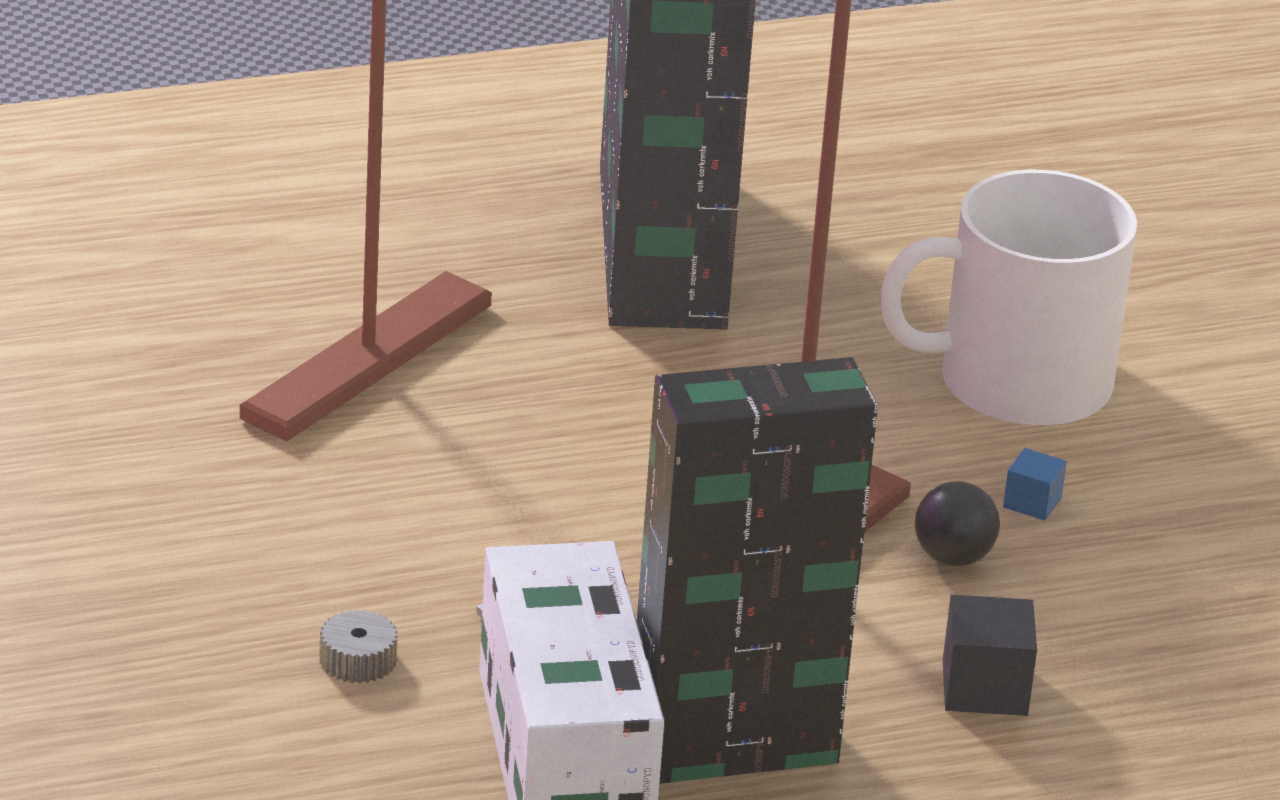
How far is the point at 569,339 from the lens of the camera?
7.265 feet

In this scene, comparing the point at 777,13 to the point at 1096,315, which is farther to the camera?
the point at 777,13

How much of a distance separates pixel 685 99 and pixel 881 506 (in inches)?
8.88

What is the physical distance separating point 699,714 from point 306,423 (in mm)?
315

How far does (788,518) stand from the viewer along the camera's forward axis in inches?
73.23

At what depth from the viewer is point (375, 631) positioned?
1980 mm

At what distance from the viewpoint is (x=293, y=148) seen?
7.716 ft

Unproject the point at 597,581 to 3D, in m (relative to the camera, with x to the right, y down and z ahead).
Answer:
(-0.019, 0.079, 1.929)

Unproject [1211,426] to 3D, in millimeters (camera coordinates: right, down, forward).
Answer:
(282, 13, 2184)

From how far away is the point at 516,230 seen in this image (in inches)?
90.43

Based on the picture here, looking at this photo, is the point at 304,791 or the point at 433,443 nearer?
the point at 304,791

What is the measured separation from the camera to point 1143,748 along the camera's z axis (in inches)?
77.47

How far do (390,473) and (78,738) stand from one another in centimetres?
24.7

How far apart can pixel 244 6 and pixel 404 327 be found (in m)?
1.835

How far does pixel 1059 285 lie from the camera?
6.990ft

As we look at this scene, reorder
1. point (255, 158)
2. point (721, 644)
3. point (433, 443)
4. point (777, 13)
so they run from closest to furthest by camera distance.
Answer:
point (721, 644) → point (433, 443) → point (255, 158) → point (777, 13)

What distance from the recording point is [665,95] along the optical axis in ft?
7.060
